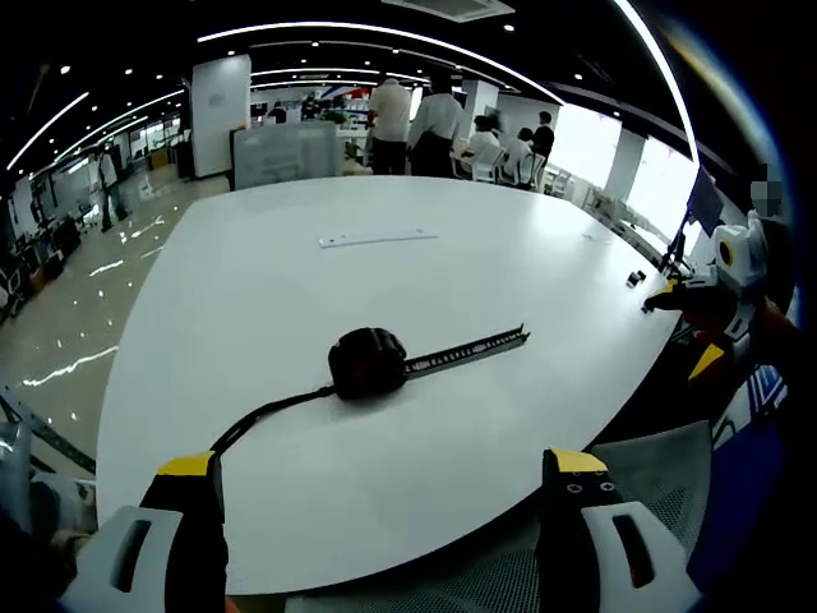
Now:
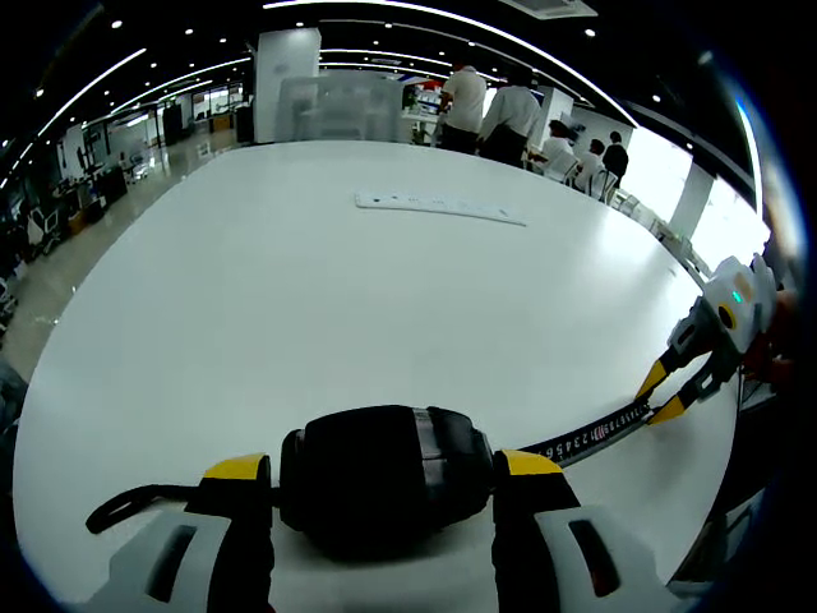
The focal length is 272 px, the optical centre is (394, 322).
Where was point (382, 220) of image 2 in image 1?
[339, 254]
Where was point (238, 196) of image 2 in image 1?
[234, 246]
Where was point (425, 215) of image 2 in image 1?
[366, 244]
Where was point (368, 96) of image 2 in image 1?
[307, 137]
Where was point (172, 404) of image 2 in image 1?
[254, 370]
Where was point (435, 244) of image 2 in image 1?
[374, 264]
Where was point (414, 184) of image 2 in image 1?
[355, 220]
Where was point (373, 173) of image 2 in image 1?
[324, 215]
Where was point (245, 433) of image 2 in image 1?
[300, 371]
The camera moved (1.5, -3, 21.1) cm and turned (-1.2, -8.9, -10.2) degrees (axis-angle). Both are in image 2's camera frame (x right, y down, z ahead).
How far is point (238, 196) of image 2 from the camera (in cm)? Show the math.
Same point in image 1: (234, 246)
Lens distortion: too large to triangulate
Estimated depth ≈ 35.9 cm
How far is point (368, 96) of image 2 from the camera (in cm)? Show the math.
Same point in image 1: (307, 137)
Lens distortion: too large to triangulate
Estimated depth ≈ 73.2 cm
